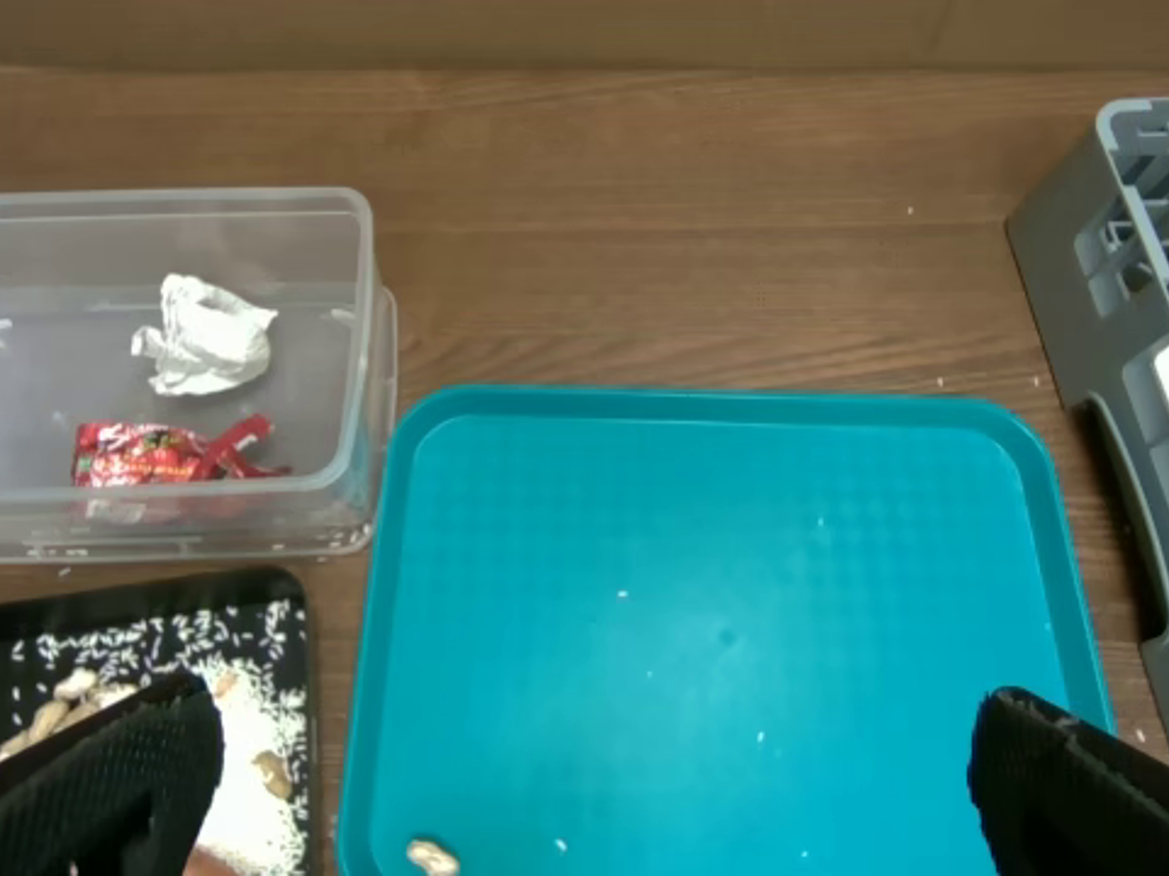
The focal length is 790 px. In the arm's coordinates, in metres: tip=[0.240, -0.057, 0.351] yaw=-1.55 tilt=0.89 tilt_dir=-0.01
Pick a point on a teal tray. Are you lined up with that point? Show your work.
Teal tray: at (719, 587)
Going straight down, the gripper lands at: (566, 784)
Error right in the image ≈ 0.087 m
Error up in the image ≈ 0.107 m
Image right, in the arm's axes = (cos(yaw), sin(yaw)) = (cos(-1.55), sin(-1.55)) = (0.021, -1.000)
Image up, in the arm's axes = (-sin(yaw), cos(yaw)) = (1.000, 0.021)
Move = error right · image right + error up · image up = 0.087 · (0.021, -1.000) + 0.107 · (1.000, 0.021) = (0.109, -0.085) m
Target = tip + move = (0.240, -0.057) + (0.109, -0.085) = (0.349, -0.142) m
Length of the move = √(0.109² + (-0.085)²) = 0.138 m
Lined up (within 0.02 m)? 0.138 ≥ 0.02, so no
